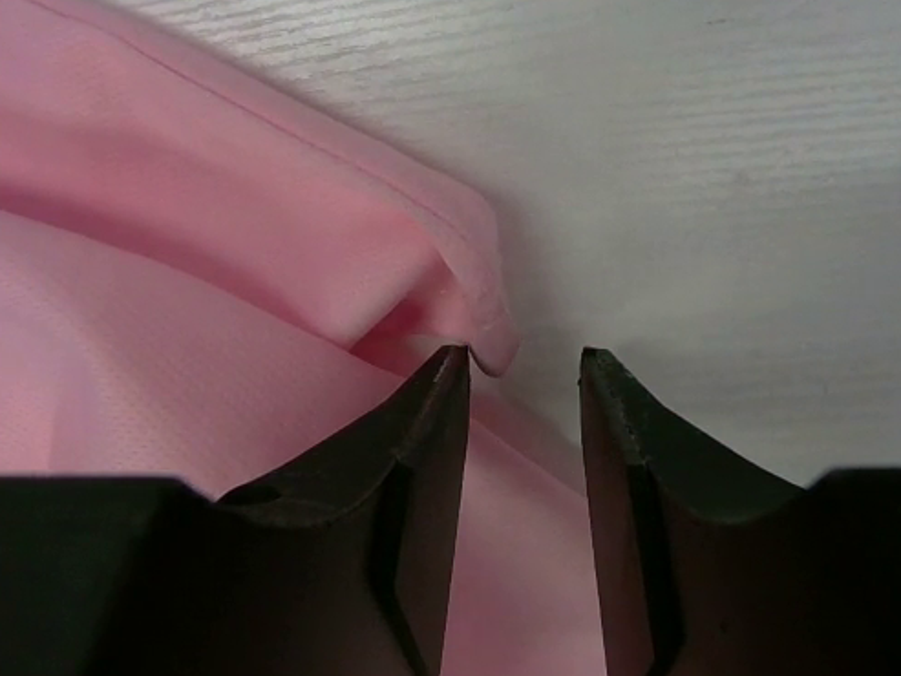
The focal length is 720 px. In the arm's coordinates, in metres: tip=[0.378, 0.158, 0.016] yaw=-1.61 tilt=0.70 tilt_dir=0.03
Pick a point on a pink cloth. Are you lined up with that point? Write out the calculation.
Pink cloth: pixel (242, 227)
Going straight down, the gripper lands at: (526, 346)
Offset right in the image ≈ -0.059 m
Offset up in the image ≈ 0.028 m
Image right, in the arm's axes = (cos(yaw), sin(yaw)) = (cos(-1.61), sin(-1.61)) = (-0.039, -0.999)
Image up, in the arm's axes = (-sin(yaw), cos(yaw)) = (0.999, -0.039)
Move = offset right × image right + offset up × image up = -0.059 × (-0.039, -0.999) + 0.028 × (0.999, -0.039) = (0.030, 0.058) m
Target = tip + move = (0.378, 0.158) + (0.030, 0.058) = (0.408, 0.216) m
Distance to move = √(0.030² + 0.058²) = 0.065 m
Lined up (within 0.02 m)? 0.065 ≥ 0.02, so no
